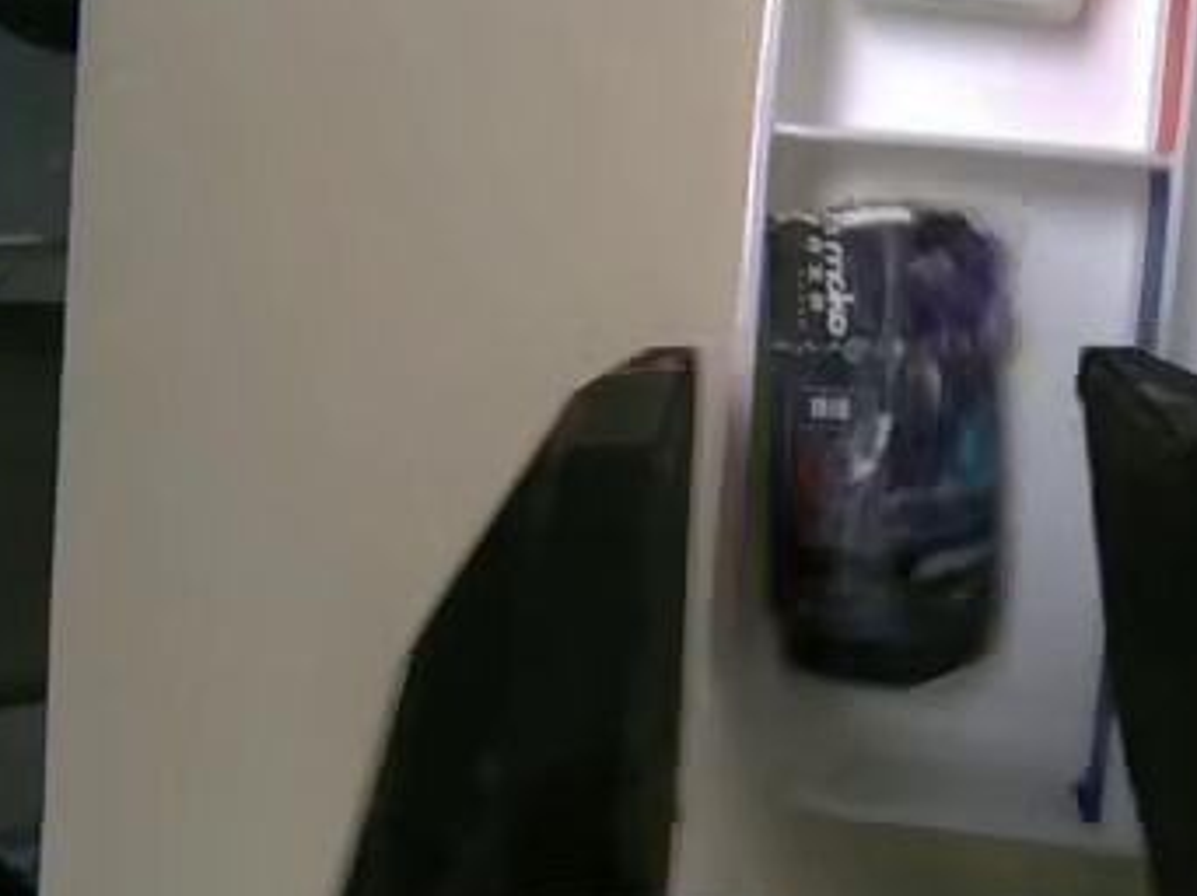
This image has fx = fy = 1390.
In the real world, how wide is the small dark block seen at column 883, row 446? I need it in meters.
~0.022m
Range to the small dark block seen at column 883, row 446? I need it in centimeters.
~12.5cm
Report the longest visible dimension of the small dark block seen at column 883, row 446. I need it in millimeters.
~44mm
